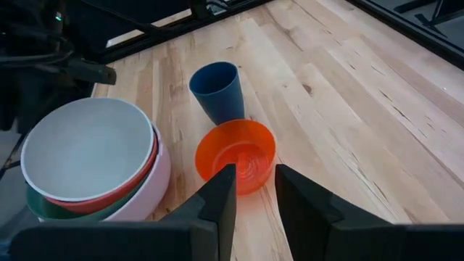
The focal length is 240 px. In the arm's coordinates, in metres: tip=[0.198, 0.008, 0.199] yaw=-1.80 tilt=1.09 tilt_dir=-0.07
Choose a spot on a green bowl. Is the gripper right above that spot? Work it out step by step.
Green bowl: pixel (43, 206)
Going straight down, the gripper lands: below the image
Error right in the image ~ -0.288 m
Error up in the image ~ 0.061 m
Image right, in the arm's axes = (cos(yaw), sin(yaw)) = (cos(-1.80), sin(-1.80)) = (-0.227, -0.974)
Image up, in the arm's axes = (-sin(yaw), cos(yaw)) = (0.974, -0.227)
Move = error right * image right + error up * image up = -0.288 * (-0.227, -0.974) + 0.061 * (0.974, -0.227) = (0.125, 0.267) m
New position = tip + move = (0.198, 0.008) + (0.125, 0.267) = (0.323, 0.275) m
Distance to move = sqrt(0.125**2 + 0.267**2) = 0.295 m
Lined up (within 0.02 m)? 0.295 >= 0.02, so no
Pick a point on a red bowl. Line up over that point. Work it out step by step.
Red bowl: pixel (148, 163)
Going straight down, the gripper lands: below the image
Error right in the image ~ -0.155 m
Error up in the image ~ 0.106 m
Image right, in the arm's axes = (cos(yaw), sin(yaw)) = (cos(-1.80), sin(-1.80)) = (-0.227, -0.974)
Image up, in the arm's axes = (-sin(yaw), cos(yaw)) = (0.974, -0.227)
Move = error right * image right + error up * image up = -0.155 * (-0.227, -0.974) + 0.106 * (0.974, -0.227) = (0.138, 0.127) m
New position = tip + move = (0.198, 0.008) + (0.138, 0.127) = (0.336, 0.135) m
Distance to move = sqrt(0.138**2 + 0.127**2) = 0.188 m
Lined up already (within 0.02 m)? 0.188 >= 0.02, so no
